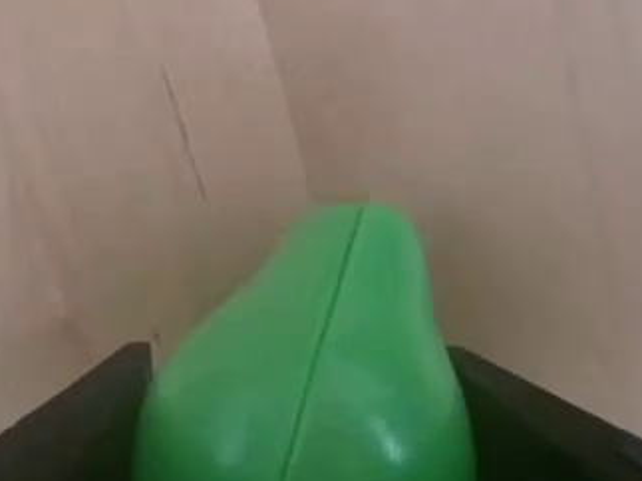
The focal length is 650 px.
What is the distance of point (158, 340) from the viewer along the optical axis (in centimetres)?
12.0

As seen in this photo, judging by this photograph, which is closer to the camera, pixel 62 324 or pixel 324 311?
pixel 324 311

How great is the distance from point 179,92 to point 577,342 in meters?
0.086

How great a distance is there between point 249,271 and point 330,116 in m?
0.031

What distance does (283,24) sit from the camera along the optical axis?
112 millimetres

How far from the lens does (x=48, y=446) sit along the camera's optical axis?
0.063 meters

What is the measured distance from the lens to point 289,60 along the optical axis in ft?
0.372

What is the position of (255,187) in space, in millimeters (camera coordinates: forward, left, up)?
(116, 12, 9)

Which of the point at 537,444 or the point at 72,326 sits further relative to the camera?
the point at 72,326

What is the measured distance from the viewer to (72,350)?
0.389ft

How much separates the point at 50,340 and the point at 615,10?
0.115 meters

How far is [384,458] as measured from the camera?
7.9cm

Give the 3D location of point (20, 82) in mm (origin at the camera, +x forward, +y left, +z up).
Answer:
(110, 53, 28)

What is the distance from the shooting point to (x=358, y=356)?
8.5 centimetres

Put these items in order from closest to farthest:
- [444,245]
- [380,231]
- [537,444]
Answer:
[537,444], [380,231], [444,245]

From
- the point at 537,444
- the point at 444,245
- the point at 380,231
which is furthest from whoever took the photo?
the point at 444,245

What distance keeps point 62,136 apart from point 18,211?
0.016 m

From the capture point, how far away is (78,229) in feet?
0.377

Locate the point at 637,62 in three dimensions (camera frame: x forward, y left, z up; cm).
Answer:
(11.8, -5.3, 3.0)

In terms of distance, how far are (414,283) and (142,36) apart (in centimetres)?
6.2

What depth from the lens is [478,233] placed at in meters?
0.121

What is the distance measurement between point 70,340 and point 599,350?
0.100 meters
